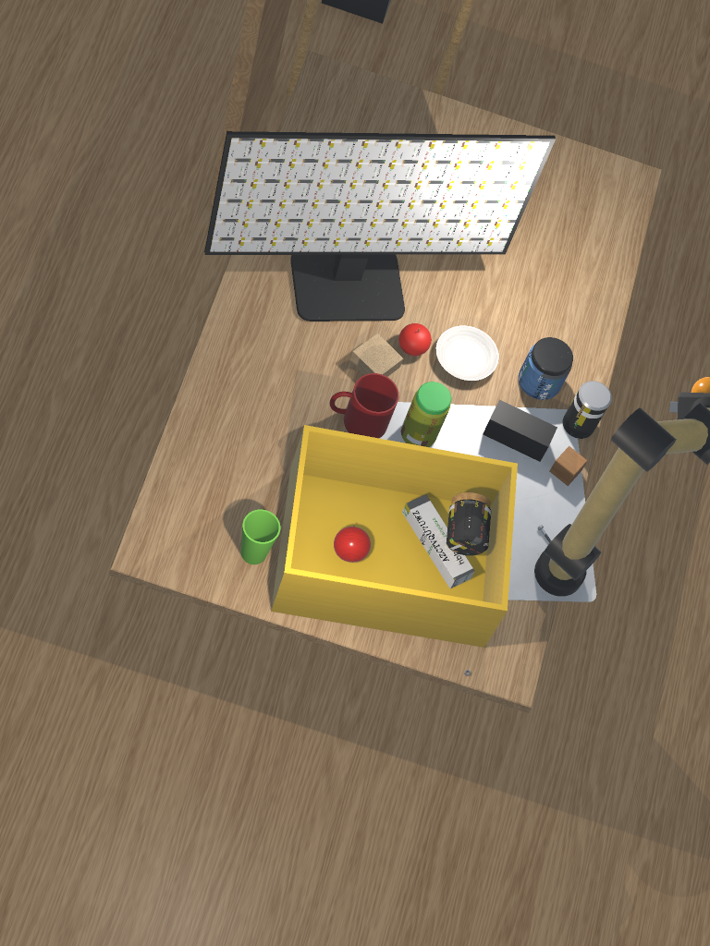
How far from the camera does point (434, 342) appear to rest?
370.2cm

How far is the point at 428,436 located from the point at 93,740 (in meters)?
1.026

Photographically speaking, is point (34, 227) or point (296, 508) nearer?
point (296, 508)

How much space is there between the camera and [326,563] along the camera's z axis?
342.6 cm

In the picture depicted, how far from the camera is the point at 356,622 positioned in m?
3.367

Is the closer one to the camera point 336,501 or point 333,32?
point 336,501

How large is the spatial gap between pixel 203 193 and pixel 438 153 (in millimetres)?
1392

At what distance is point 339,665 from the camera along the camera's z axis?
4111 mm

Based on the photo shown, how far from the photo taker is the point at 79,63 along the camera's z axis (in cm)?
476.4

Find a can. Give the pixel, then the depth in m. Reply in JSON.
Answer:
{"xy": [587, 409], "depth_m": 3.556}

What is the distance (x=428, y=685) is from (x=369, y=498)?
2.511ft

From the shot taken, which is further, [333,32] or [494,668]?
[333,32]

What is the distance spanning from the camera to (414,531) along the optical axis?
348.7 centimetres

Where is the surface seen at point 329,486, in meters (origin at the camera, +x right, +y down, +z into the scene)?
(-0.048, 0.025, 3.503)

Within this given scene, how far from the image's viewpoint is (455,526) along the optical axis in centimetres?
339.3

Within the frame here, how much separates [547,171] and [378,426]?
79.8 cm

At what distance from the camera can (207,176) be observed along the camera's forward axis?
4.668 meters

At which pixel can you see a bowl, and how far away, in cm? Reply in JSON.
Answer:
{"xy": [467, 353], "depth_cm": 369.8}

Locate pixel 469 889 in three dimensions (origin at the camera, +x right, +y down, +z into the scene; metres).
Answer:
(0.242, 0.884, 3.924)
